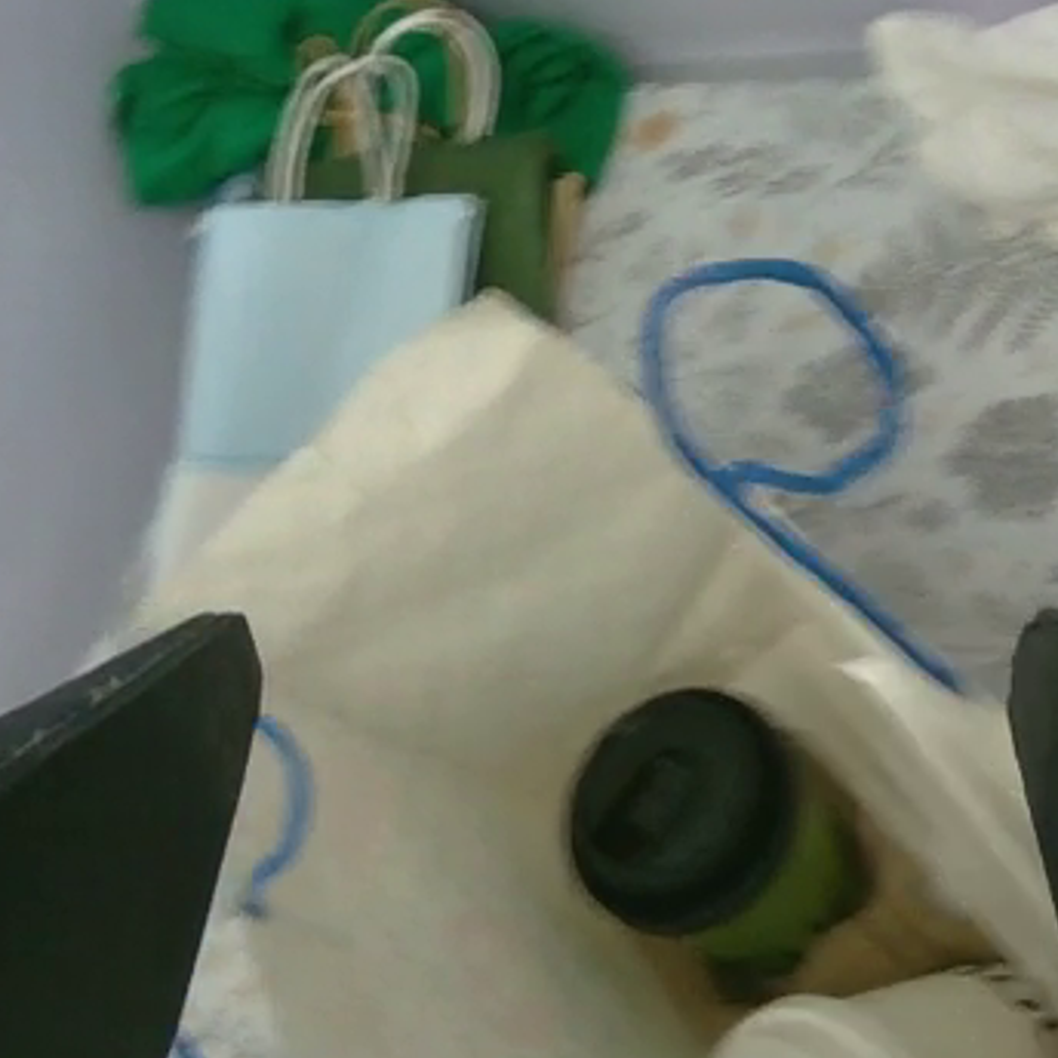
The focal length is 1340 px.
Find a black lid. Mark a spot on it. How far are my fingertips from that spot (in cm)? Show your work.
Where the fingertips would meet: pixel (626, 638), depth: about 14.9 cm
Black lid: pixel (681, 804), depth: about 45.2 cm
Forward = object depth - fingertip depth = 45.2 - 14.9 = 30.3 cm
Right of the fingertips: about 1.7 cm
Down from the fingertips: about 9.4 cm
Straight-line distance = sqrt(forward^2 + right^2 + down^2) = sqrt(30.3^2 + 1.7^2 + 9.4^2) = 31.8 cm
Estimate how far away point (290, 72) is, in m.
0.812
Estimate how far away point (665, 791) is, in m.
0.458
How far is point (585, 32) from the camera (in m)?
0.815
